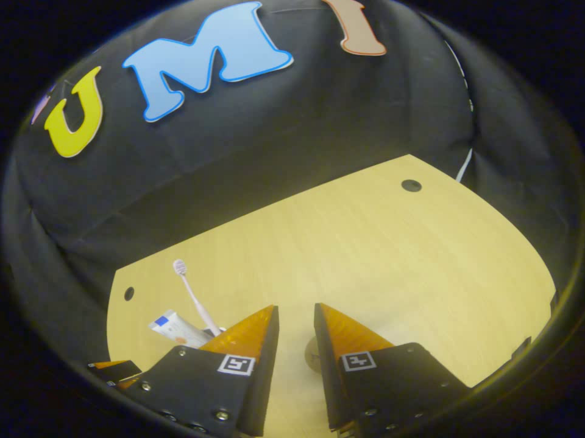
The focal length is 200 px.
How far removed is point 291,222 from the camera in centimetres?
49.6

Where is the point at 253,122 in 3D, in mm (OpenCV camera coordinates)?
(-81, -240, 385)

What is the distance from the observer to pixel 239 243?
19.51 inches

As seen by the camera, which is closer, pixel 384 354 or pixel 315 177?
pixel 384 354

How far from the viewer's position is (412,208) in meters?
0.40

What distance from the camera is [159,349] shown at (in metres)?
0.28

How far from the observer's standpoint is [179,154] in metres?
0.39

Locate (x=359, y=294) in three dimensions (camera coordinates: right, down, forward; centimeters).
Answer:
(11.2, 13.6, 29.4)

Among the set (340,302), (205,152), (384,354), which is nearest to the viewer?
(384,354)

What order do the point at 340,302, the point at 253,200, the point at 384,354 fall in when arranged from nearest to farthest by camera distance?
the point at 384,354 → the point at 340,302 → the point at 253,200

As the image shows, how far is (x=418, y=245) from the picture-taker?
326mm

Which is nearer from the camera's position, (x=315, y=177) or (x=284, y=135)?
(x=284, y=135)

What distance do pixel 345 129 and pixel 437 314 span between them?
1.631ft

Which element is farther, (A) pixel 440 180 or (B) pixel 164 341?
(A) pixel 440 180

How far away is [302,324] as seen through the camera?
0.28 metres

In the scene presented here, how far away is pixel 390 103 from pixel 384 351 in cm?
61.9

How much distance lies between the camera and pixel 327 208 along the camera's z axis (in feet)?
1.62

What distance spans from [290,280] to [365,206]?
262 mm

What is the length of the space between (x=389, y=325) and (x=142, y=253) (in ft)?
2.51

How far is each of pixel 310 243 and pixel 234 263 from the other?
0.18 metres

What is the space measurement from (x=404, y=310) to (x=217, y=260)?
430 mm

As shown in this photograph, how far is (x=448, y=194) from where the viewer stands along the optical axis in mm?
398

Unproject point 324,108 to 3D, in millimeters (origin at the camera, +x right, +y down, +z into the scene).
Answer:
(76, -295, 401)
